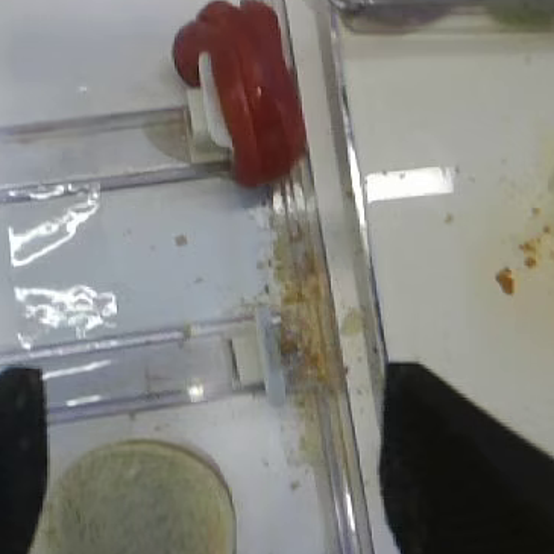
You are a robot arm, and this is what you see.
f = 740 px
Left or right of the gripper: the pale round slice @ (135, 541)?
left
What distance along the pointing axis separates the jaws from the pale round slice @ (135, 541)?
0.149 m
